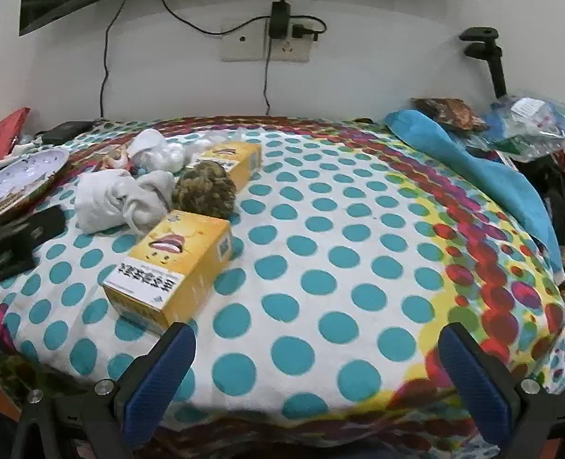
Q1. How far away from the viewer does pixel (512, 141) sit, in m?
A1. ~0.324 metres.

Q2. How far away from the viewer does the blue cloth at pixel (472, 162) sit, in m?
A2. ~0.316 metres.

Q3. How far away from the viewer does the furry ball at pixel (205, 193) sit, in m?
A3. ~0.226 metres.

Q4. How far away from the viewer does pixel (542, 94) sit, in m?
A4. ~0.427 metres.

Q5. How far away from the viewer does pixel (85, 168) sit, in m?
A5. ~0.368 metres.

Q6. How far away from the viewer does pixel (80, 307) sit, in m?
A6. ~0.169 metres.

